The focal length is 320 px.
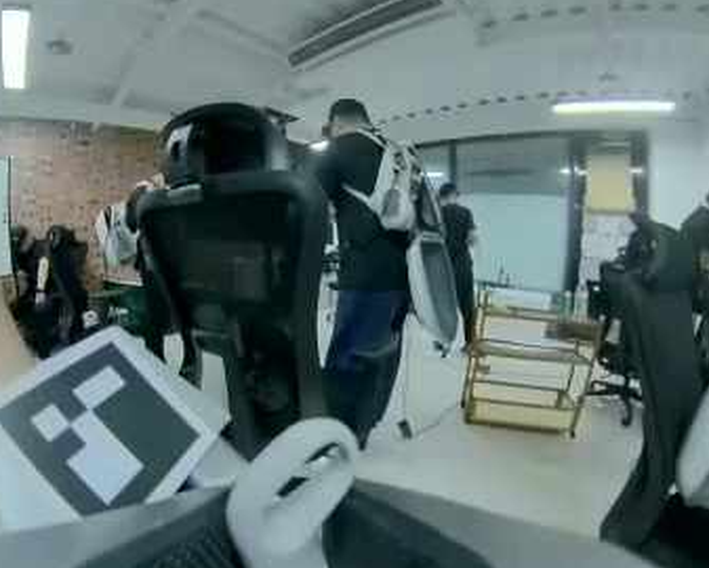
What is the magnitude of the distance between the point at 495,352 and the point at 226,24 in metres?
3.229

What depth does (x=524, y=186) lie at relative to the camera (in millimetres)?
4179

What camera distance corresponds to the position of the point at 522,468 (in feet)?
4.504

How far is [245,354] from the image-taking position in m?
0.710

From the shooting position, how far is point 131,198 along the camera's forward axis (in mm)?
1685

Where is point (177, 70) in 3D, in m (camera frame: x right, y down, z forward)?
(-1.713, -2.299, 2.683)

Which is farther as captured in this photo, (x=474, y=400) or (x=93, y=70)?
(x=93, y=70)

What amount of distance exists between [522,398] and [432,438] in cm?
69.0

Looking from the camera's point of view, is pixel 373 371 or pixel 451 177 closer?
pixel 373 371

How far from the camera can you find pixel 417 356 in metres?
2.978

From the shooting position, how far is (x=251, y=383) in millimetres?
696

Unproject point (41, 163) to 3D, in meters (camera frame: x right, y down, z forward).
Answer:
(-3.151, -1.394, 2.240)

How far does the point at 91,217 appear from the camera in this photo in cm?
273.8

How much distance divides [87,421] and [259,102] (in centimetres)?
395.3

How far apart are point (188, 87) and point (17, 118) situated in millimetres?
1920

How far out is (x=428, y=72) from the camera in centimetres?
329.4

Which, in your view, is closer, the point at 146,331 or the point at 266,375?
the point at 266,375
